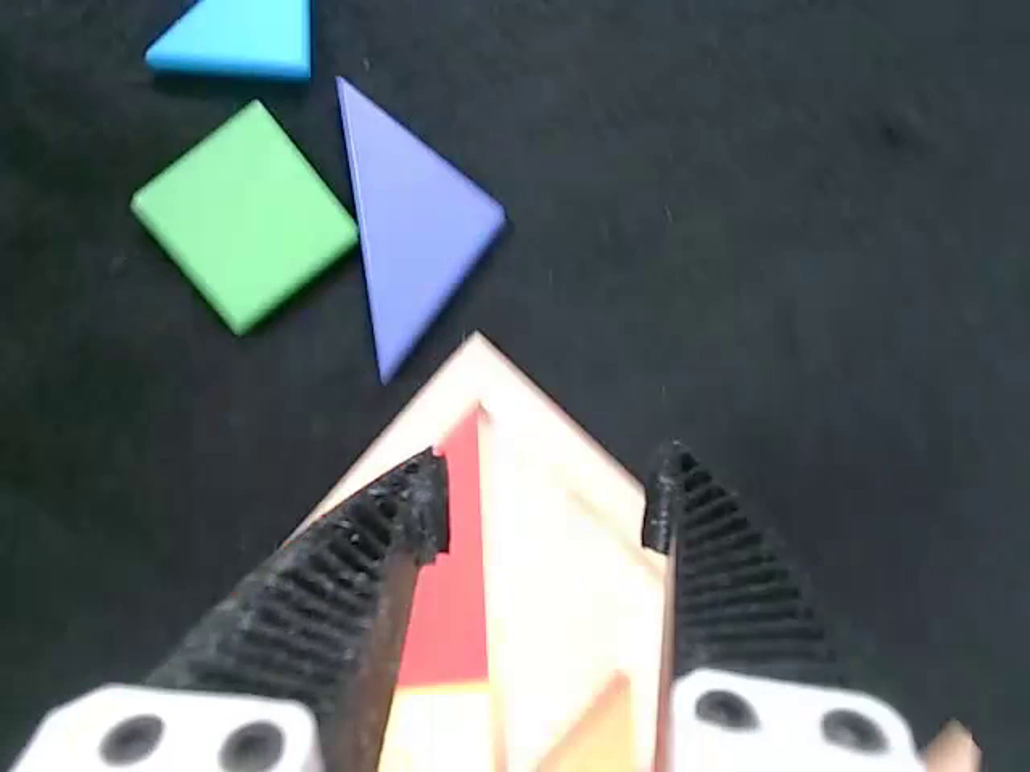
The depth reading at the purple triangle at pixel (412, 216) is 17.9 cm.
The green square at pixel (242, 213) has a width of 3.8 cm.
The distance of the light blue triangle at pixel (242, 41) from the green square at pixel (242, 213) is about 3.8 cm.
